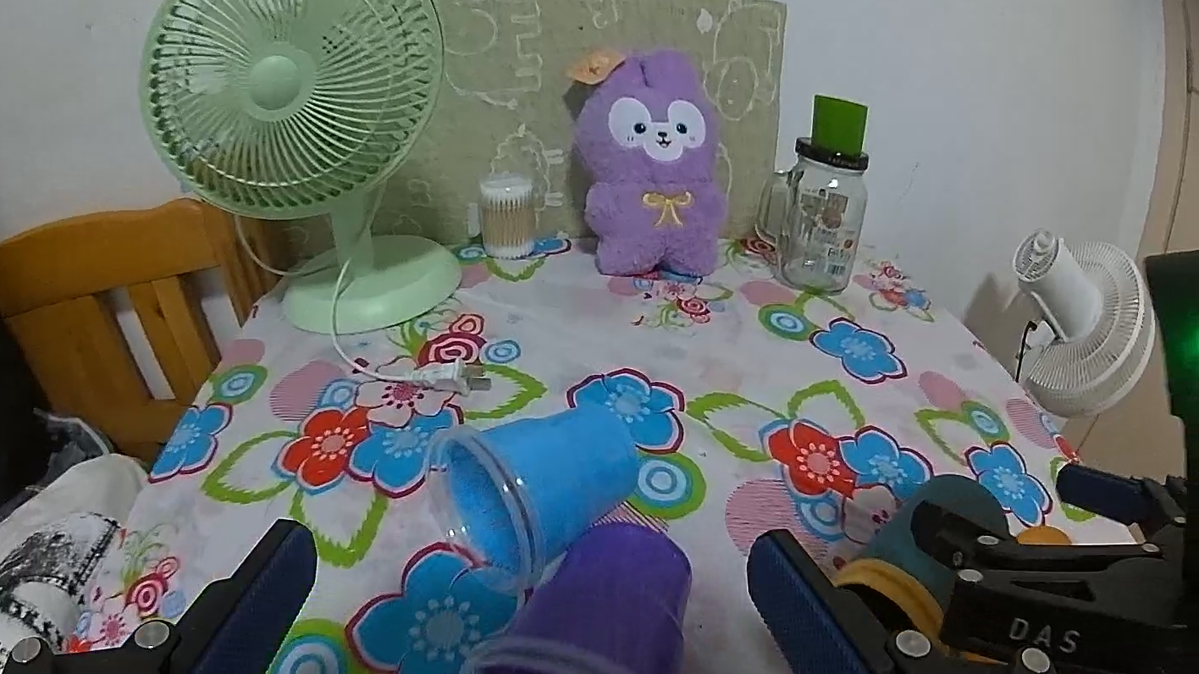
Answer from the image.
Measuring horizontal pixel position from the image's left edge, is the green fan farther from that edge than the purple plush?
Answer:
no
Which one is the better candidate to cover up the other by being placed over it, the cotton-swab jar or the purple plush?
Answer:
the purple plush
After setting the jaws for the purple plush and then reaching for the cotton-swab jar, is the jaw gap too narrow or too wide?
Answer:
too wide
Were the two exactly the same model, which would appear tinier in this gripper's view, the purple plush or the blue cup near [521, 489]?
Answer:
the purple plush
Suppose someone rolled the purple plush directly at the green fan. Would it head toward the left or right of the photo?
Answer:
left
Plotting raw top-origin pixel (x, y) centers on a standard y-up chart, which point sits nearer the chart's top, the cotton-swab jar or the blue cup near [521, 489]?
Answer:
the blue cup
